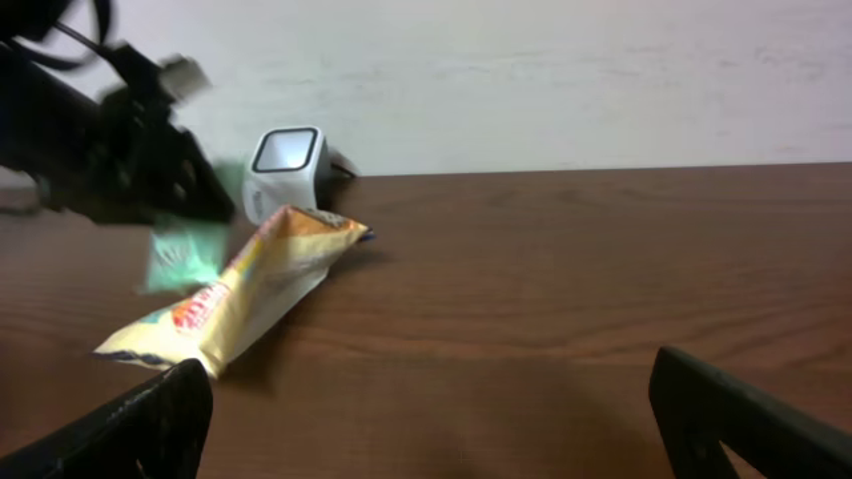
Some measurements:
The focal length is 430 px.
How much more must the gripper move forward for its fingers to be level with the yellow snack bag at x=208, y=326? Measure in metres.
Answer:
It's 0.150 metres.
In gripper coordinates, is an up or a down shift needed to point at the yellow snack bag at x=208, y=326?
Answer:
Move down.
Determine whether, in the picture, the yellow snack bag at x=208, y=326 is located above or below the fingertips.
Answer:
In the picture, the yellow snack bag at x=208, y=326 is above the fingertips.
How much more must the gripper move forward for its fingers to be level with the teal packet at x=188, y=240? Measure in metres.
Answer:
It's 0.222 metres.
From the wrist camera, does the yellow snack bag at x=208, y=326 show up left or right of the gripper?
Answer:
Left, no doubt.
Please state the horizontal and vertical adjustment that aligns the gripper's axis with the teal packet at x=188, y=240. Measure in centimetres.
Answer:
You'd move 17.8 centimetres to the left and 6.6 centimetres down.
